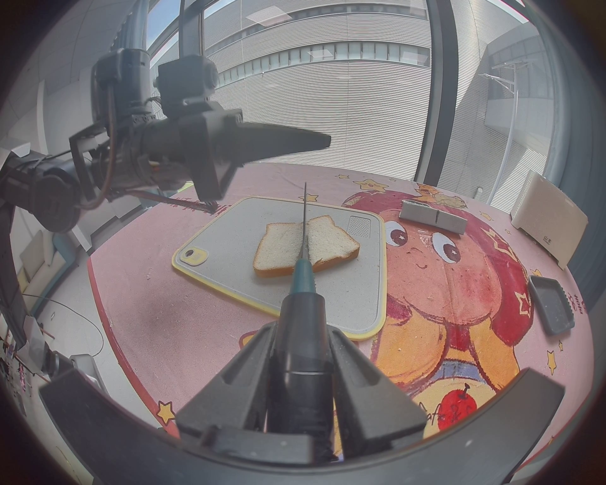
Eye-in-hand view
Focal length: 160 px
Measure the straight-line distance from the bread at pixel x=282, y=246 to the small white block at pixel x=431, y=218. Give it in centimetres. Leave out the unit. 23.6
Is the bread at pixel x=282, y=246 more distant from the camera than 7.4 cm? Return a boolean. True
please estimate depth for the small white block at pixel x=431, y=218
Give it in centimetres. Leave out the unit. 21.9
How far away from the viewer does the spot at x=398, y=238 sit in centimetres? Leave out the unit. 20.7
Depth reading at the spot at x=384, y=101 in centimetres? Leave out the unit. 56.5
For the spot at x=353, y=222 and the spot at x=181, y=319, which is farther from the camera? spot at x=353, y=222
Does the spot at x=341, y=244 or the spot at x=218, y=228 sit farther from the camera? spot at x=218, y=228
What depth does the camera see the spot at x=155, y=252 at in centimetres? Leave out the unit. 19.9
